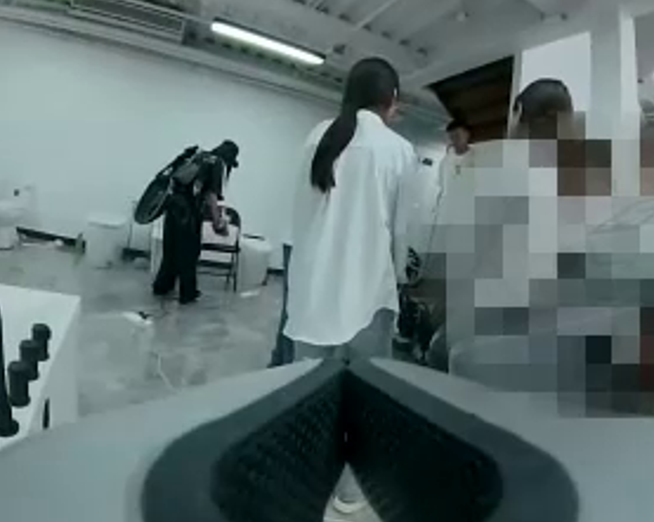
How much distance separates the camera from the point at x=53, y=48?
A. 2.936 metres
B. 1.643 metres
A
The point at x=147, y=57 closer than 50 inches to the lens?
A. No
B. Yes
A
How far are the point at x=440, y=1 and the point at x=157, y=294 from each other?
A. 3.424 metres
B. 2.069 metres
A
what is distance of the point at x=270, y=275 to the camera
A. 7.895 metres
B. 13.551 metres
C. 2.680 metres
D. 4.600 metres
D
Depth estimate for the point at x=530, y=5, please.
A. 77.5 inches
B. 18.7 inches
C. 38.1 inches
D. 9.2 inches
A
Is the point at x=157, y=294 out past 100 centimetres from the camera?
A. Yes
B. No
A
